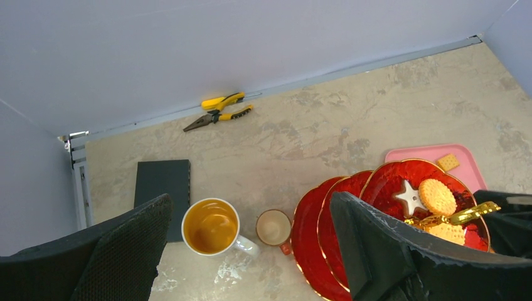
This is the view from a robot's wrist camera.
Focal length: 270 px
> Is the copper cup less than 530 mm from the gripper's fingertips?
Yes.
